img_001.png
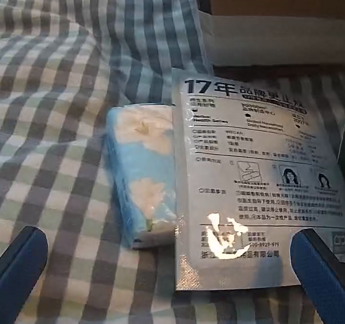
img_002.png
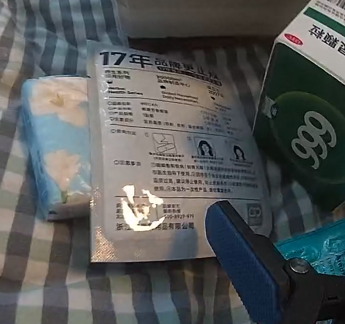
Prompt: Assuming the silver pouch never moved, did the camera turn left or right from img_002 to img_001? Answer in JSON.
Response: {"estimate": "left"}

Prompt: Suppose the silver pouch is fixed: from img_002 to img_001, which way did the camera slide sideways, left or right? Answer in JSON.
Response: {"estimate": "left"}

